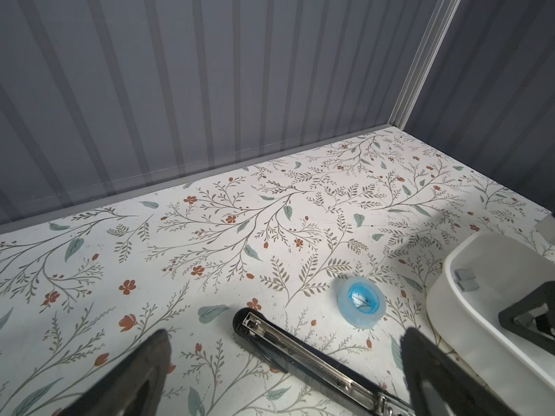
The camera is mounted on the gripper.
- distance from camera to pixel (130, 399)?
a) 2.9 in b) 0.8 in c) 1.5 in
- a) 2.9 in
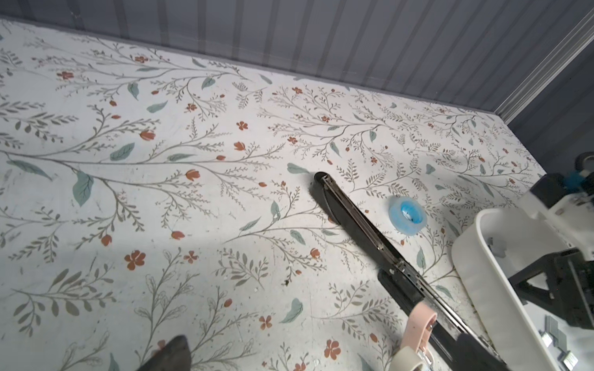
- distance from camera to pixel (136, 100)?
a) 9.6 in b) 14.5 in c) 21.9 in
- b) 14.5 in
